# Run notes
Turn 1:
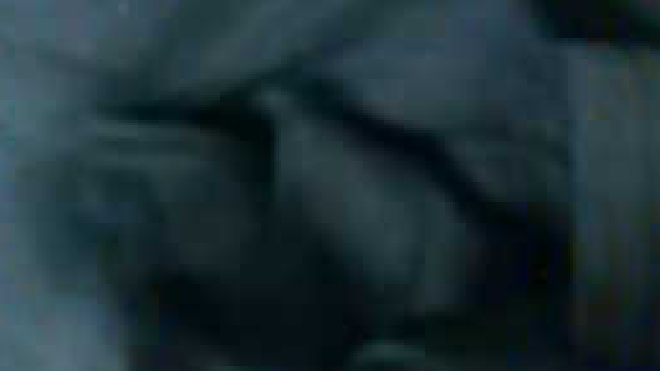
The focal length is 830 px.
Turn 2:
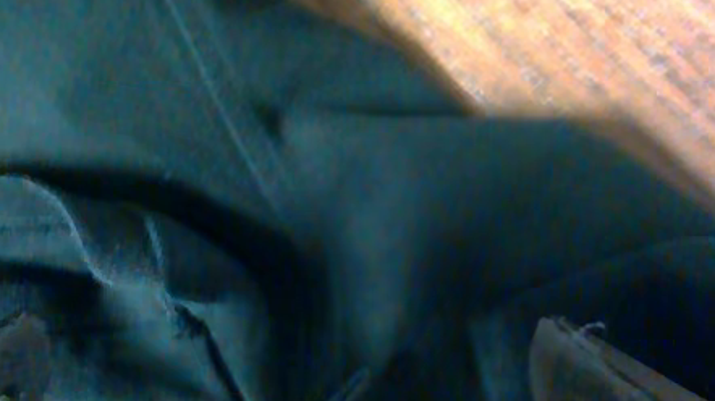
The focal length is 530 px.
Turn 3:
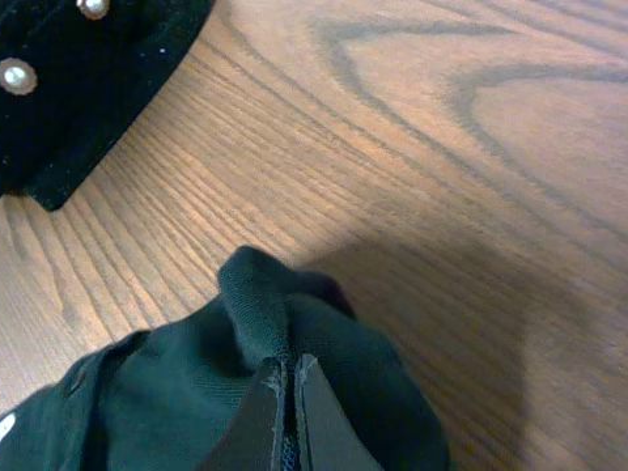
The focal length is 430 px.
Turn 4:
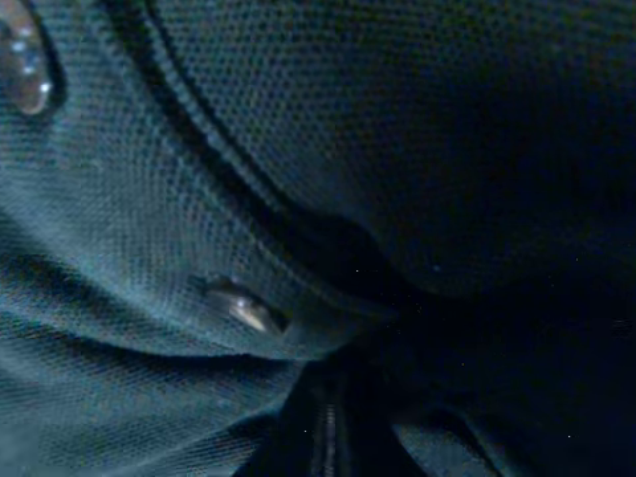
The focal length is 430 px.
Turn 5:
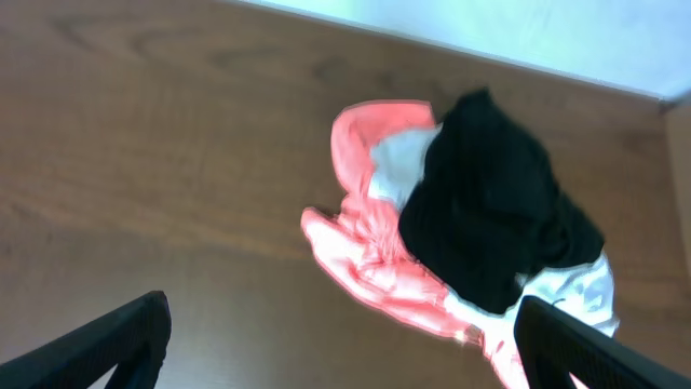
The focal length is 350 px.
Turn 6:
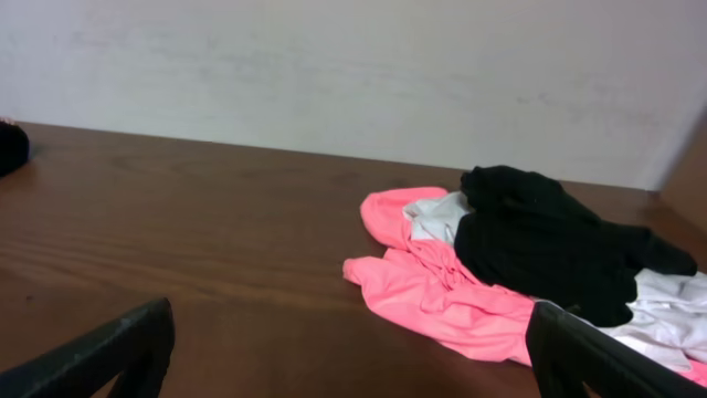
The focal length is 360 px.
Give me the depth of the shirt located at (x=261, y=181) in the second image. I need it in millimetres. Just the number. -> 128
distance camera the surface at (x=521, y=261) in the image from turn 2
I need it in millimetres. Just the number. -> 123
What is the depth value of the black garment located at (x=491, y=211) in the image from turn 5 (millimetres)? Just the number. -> 365
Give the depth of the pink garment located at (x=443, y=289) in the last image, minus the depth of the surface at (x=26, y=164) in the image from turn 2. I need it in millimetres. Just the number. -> 210
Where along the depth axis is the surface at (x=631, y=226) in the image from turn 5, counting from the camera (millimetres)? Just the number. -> 488
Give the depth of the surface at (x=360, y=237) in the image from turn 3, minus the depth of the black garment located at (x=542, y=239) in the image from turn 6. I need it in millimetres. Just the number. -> -105
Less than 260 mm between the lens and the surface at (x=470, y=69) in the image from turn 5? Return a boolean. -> False
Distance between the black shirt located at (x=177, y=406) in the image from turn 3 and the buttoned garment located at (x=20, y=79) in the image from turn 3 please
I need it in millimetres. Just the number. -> 249
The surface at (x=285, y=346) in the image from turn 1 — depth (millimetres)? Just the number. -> 152
